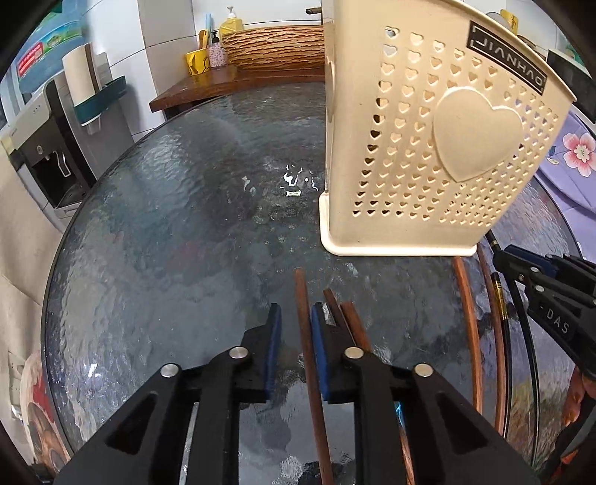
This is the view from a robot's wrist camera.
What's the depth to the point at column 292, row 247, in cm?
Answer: 16 cm.
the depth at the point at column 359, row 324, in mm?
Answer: 125 mm.
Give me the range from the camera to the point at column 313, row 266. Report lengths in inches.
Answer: 6 in.
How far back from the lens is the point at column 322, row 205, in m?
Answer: 0.17 m.
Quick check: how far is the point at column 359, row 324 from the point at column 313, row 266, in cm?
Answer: 5 cm.
